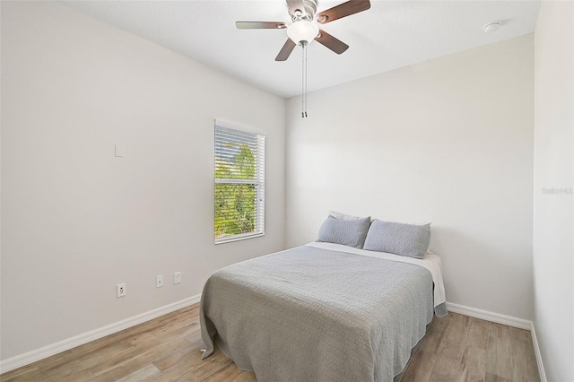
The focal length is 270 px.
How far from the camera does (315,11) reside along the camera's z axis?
6.75 ft

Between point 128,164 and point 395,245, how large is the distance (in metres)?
2.68

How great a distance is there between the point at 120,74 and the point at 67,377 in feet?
7.79

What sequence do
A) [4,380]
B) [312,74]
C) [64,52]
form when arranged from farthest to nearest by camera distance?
[312,74] → [64,52] → [4,380]

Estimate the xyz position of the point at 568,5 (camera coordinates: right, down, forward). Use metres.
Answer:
(1.30, -0.86, 1.26)

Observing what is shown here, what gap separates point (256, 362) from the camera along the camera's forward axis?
1744mm

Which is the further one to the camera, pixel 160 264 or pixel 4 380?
pixel 160 264

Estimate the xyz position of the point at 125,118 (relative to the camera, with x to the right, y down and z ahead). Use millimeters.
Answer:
(-1469, -655, 2461)

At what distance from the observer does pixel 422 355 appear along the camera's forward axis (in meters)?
2.06

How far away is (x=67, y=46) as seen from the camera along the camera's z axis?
2137 millimetres

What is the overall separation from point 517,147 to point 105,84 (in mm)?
3732

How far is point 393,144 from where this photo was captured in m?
3.24

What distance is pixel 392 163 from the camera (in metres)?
3.24

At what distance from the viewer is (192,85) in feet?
9.78

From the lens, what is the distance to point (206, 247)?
3.17 meters

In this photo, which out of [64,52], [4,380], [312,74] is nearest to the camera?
[4,380]

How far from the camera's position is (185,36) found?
8.26 ft

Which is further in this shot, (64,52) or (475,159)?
(475,159)

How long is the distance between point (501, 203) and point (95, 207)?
12.0ft

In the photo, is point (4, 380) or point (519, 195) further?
point (519, 195)

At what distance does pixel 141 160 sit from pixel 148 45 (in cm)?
112

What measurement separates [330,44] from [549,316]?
93.0 inches

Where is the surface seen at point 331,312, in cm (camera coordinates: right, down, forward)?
(25, 69, 154)
